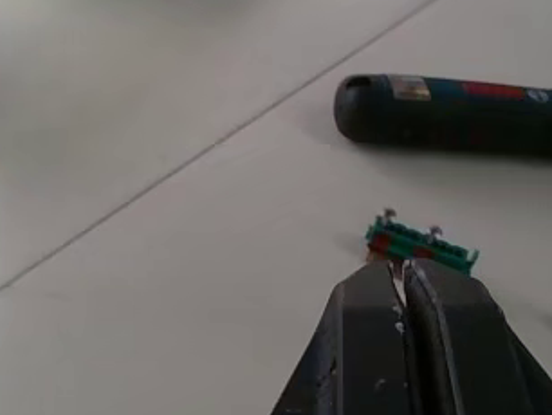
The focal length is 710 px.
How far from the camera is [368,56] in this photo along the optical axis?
42.1 centimetres

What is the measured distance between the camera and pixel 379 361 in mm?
68

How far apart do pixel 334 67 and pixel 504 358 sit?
0.361 metres

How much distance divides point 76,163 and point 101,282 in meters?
0.068

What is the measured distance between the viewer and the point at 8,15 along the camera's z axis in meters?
0.402

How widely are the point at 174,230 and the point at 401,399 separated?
25.7 centimetres

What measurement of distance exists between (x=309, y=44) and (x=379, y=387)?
38.6cm

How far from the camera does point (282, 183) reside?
0.349m

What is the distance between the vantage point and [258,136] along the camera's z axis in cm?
37.4

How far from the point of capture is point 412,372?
0.069 m

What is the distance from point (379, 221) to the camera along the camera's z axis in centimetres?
31.6

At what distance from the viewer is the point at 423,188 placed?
1.200ft

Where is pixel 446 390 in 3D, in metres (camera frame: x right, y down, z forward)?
(0.016, 0.017, 0.065)

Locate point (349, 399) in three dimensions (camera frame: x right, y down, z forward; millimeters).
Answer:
(7, 17, 64)

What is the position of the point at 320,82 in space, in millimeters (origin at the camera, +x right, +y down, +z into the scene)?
(27, -73, 419)

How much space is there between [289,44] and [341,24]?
0.040 metres

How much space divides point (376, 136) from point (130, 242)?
0.143 meters

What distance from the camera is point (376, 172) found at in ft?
1.212
